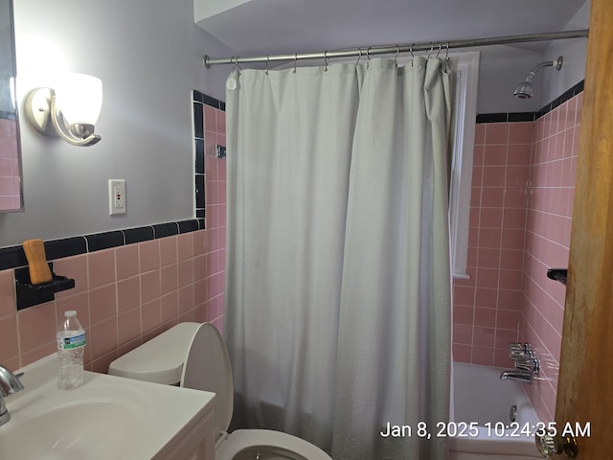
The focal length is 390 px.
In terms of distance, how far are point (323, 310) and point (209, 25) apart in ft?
4.70

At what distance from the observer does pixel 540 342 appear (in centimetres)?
200

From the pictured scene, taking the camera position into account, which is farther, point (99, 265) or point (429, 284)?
point (429, 284)

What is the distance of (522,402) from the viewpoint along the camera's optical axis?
7.21ft

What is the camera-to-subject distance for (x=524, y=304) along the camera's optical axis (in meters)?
2.34

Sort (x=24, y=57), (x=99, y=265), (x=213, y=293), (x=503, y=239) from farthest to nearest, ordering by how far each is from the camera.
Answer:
1. (x=503, y=239)
2. (x=213, y=293)
3. (x=99, y=265)
4. (x=24, y=57)

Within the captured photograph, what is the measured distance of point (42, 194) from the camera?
1.12m

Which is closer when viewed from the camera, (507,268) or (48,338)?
(48,338)

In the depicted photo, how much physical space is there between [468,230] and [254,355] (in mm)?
1508

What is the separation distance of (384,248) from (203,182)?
91 cm

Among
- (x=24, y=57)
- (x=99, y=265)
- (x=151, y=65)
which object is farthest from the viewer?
(x=151, y=65)

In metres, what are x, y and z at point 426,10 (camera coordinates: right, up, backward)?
(0.55, 1.01, -1.79)

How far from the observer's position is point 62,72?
112 centimetres

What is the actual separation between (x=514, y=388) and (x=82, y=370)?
228 centimetres

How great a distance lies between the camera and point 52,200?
115cm

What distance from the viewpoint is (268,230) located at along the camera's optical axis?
186cm

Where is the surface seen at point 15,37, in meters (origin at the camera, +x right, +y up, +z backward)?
(-0.76, 0.50, -1.02)

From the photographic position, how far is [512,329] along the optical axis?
7.97 ft

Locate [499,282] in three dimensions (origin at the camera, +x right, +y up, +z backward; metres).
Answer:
(1.20, -0.33, -2.43)

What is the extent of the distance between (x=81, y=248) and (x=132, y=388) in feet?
1.52

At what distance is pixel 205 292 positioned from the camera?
76.3 inches

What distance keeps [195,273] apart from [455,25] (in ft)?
5.81

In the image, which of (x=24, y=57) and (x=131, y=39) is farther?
(x=131, y=39)
